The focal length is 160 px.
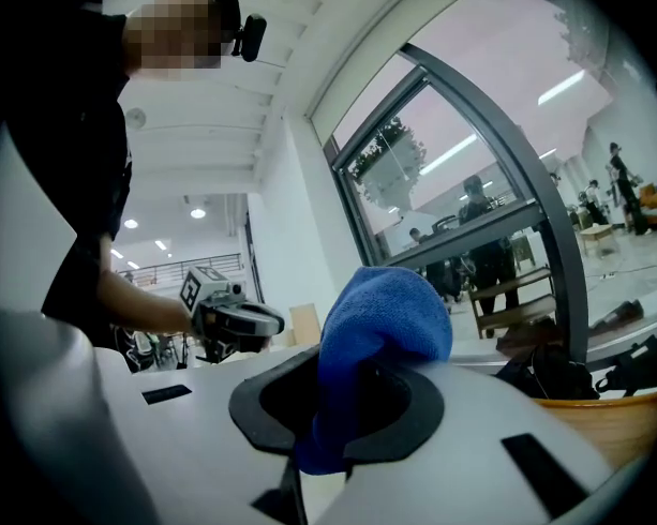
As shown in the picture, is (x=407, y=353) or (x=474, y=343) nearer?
(x=407, y=353)

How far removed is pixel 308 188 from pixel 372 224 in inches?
18.66

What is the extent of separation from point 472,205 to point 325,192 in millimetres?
843

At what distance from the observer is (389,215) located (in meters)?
0.89

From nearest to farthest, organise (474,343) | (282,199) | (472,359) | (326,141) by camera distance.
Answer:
1. (472,359)
2. (474,343)
3. (326,141)
4. (282,199)

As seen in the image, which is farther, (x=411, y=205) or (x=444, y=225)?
(x=411, y=205)

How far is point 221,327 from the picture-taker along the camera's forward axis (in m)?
0.23

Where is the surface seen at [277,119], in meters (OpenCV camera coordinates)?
(-0.544, -1.452, 1.312)

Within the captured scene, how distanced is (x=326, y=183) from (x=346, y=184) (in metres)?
0.14

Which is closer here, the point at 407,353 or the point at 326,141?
the point at 407,353

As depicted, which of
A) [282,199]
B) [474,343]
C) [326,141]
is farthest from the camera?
[282,199]

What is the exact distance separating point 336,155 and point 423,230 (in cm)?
84.0

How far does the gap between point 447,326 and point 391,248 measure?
0.89 m

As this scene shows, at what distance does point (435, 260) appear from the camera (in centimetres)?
65.1

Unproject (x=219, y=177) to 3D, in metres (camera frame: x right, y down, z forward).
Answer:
(-1.466, -1.130, 1.815)

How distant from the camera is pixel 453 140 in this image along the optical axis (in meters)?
0.52

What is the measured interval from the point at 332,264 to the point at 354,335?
81.7cm

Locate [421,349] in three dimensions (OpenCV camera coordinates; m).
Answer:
(0.048, 0.045, 0.070)

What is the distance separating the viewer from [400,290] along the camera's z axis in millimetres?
79

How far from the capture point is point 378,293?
0.08 meters

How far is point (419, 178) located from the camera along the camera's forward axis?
0.70 m

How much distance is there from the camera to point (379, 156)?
85.7cm

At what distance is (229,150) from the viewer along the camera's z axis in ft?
5.40
